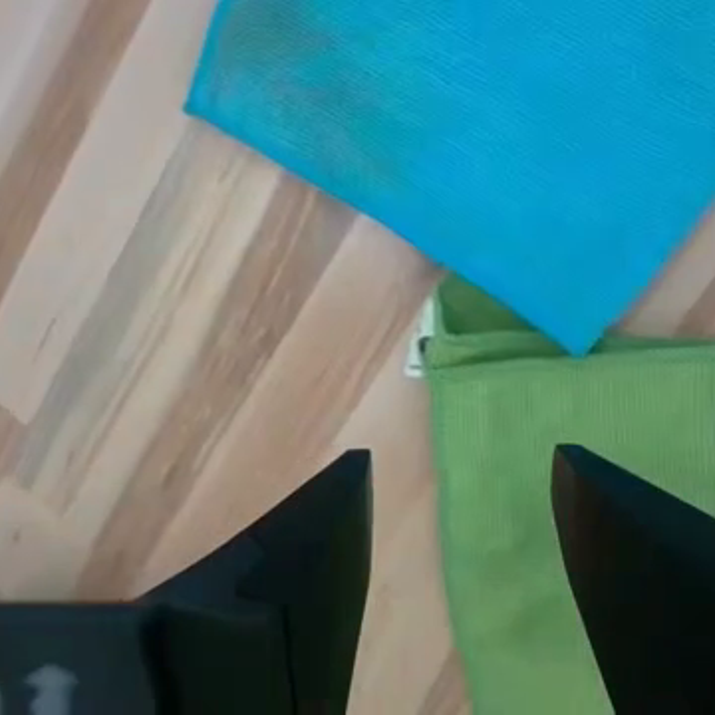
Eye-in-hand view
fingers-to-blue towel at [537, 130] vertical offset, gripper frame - 56 mm up
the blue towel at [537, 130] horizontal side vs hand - right
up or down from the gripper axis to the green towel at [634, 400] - down
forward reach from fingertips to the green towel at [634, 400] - 122 mm
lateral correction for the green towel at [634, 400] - 76 mm right
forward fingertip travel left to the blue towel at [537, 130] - 164 mm
